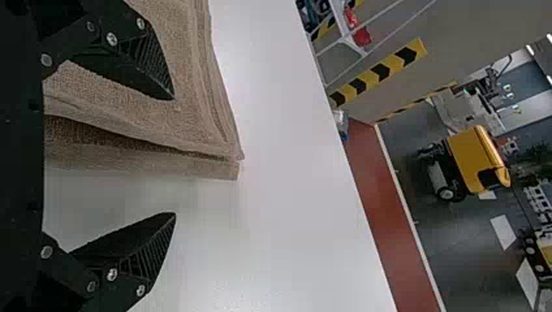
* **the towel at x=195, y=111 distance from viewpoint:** 10.3 inches
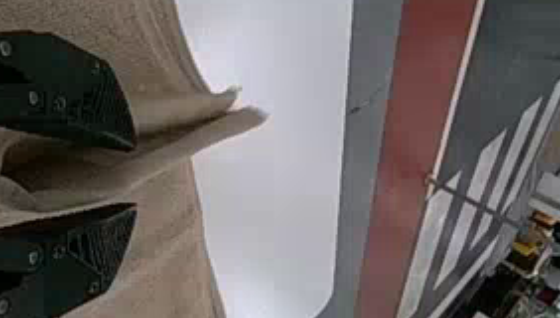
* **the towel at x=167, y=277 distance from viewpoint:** 15.8 inches
